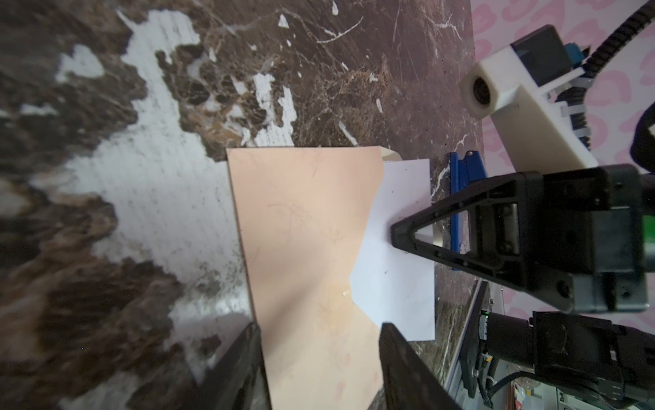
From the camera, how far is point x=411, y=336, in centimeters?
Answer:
It's roughly 16.9 cm from the lens.
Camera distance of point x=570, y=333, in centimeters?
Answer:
About 28.7 cm from the camera.
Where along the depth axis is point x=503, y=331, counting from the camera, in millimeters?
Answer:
That's 345 mm.
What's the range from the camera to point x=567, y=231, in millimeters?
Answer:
About 120 mm.
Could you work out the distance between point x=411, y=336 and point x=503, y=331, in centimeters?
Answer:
It comes to 28.7 cm.
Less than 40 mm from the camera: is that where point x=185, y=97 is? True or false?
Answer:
false
